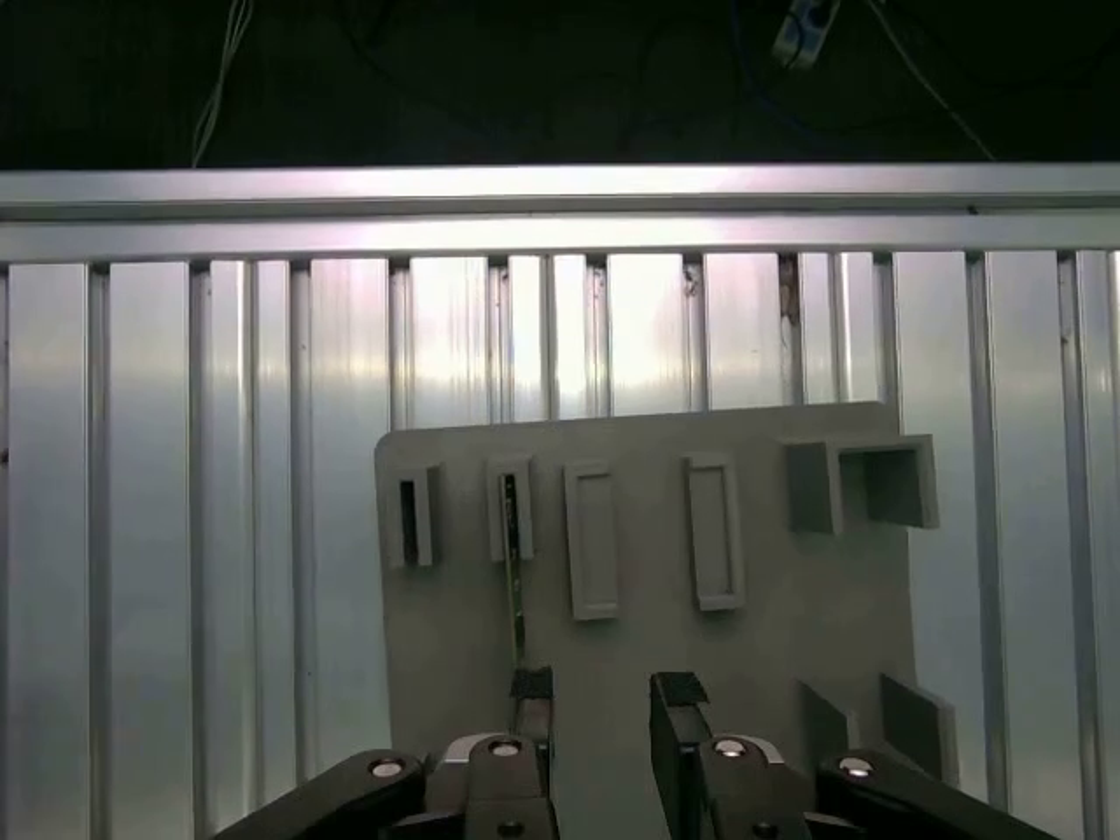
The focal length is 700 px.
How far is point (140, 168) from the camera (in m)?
1.086
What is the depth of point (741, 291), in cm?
28.5
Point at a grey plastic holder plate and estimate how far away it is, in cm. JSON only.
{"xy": [788, 604], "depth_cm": 27.2}
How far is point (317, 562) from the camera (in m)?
0.274
